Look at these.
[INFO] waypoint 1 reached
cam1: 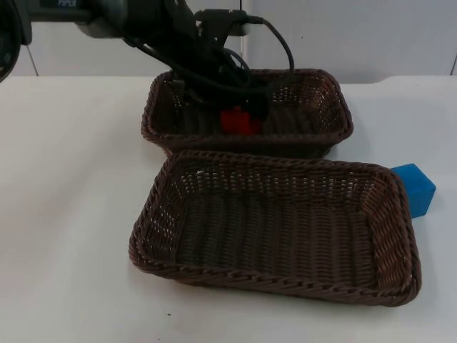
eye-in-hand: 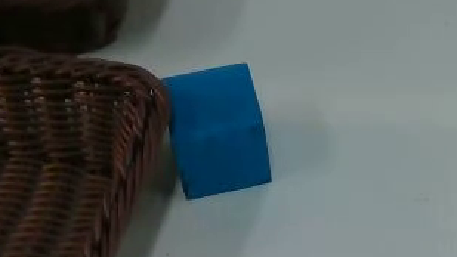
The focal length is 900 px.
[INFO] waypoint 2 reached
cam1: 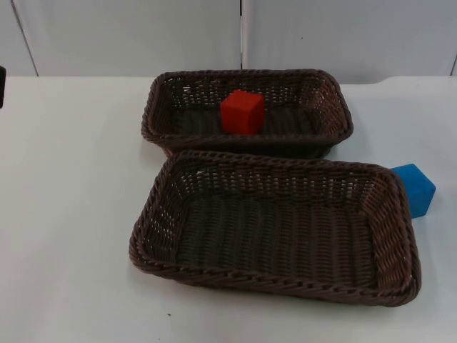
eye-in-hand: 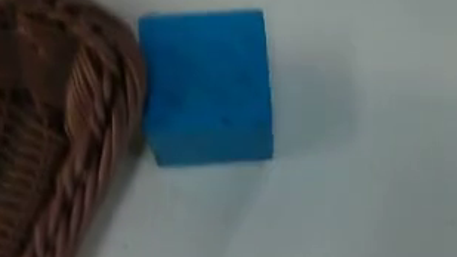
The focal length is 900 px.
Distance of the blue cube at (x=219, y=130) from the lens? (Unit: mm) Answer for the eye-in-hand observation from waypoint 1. The picture puts the blue cube at (x=219, y=130) at a depth of 466 mm.
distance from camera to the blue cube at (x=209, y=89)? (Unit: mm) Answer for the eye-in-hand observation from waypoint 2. The camera sees the blue cube at (x=209, y=89) at a depth of 347 mm.
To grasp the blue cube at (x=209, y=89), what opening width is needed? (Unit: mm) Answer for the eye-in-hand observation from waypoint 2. The physical width of the blue cube at (x=209, y=89) comes out to 47 mm.
